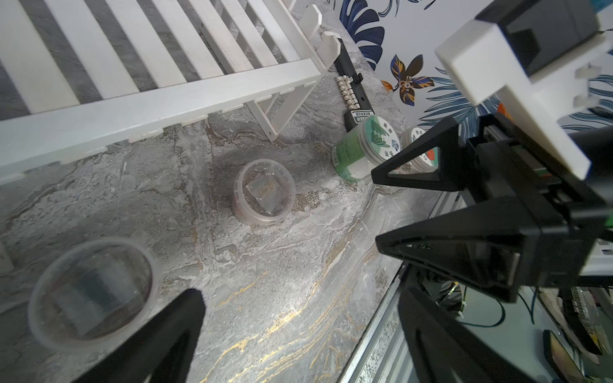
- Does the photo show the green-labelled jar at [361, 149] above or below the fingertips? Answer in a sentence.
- The green-labelled jar at [361, 149] appears above the fingertips in the photo.
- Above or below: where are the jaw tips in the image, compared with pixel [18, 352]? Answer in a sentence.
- The jaw tips appear above pixel [18, 352] in the image.
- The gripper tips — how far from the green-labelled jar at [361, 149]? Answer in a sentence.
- Distance from the claw tips to the green-labelled jar at [361, 149] is estimated at 10.7 inches.
